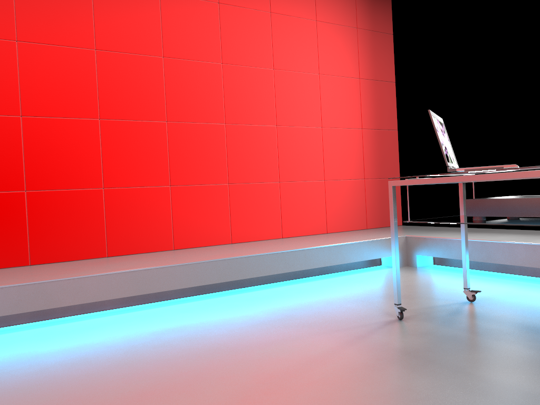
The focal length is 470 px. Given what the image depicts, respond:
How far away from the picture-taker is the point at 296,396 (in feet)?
4.81

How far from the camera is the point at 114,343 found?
2135mm

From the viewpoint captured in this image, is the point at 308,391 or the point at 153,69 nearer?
the point at 308,391

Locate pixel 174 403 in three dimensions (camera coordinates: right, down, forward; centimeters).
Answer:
(-30, 63, 147)

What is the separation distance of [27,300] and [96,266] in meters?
0.56

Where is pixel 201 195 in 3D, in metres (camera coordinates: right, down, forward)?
(-0.55, -0.06, 3.77)

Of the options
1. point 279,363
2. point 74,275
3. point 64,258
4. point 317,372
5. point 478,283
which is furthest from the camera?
point 64,258

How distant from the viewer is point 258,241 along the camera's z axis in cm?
397

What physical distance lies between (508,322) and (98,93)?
2955mm

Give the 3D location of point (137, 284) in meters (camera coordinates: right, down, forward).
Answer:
(-0.76, 0.47, 2.70)

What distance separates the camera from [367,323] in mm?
2235

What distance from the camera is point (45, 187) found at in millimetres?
3186

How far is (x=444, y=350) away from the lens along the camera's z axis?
181cm

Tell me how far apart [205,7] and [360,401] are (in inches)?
132

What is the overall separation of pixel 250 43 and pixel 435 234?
7.32ft

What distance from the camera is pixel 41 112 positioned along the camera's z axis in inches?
125

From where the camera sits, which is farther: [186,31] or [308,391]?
[186,31]

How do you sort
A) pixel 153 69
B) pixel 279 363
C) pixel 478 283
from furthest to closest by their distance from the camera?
pixel 153 69 > pixel 478 283 > pixel 279 363

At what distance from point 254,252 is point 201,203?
80 cm

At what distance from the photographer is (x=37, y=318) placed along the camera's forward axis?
261 cm

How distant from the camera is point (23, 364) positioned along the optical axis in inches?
75.2

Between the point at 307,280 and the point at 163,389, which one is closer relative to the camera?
the point at 163,389

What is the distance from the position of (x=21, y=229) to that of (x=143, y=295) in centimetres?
97
